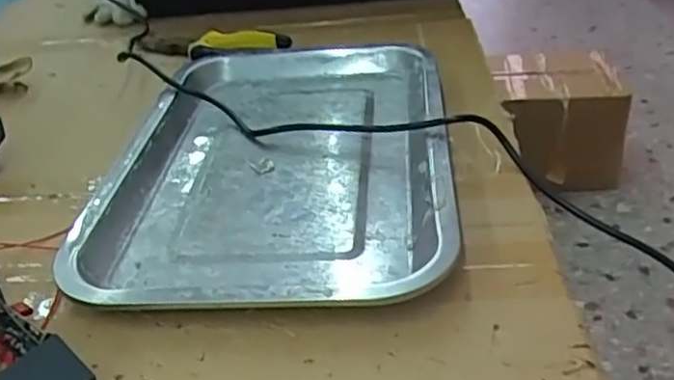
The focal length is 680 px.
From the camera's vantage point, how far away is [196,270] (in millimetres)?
369

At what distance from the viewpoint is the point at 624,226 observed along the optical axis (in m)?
1.724

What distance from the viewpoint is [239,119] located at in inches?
20.01

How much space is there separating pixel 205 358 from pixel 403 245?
120mm

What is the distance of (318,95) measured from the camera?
1.759 feet

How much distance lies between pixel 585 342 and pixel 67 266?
0.841 ft

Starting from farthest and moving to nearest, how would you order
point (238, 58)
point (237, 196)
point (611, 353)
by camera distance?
point (611, 353) > point (238, 58) > point (237, 196)

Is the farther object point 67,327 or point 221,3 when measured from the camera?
point 221,3

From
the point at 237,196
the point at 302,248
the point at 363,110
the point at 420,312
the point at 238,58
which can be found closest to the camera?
the point at 420,312

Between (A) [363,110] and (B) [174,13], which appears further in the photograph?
(B) [174,13]

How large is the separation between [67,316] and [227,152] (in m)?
0.164

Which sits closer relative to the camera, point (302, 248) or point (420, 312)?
point (420, 312)

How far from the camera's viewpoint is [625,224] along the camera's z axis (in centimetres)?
172.4

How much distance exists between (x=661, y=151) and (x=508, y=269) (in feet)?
6.223

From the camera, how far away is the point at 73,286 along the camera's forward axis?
0.338 metres

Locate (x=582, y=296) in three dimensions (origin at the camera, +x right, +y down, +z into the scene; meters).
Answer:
(0.527, 0.228, 1.473)

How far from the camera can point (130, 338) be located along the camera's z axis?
1.089ft

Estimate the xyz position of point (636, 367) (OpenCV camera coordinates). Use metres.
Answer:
(0.569, 0.338, 1.309)

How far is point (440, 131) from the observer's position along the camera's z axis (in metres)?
0.432

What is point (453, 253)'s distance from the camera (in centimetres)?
33.1

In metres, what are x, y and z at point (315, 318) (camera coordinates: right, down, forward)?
(-0.010, 0.062, 0.330)

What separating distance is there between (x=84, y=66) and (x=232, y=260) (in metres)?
0.370

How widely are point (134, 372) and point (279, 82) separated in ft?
1.012
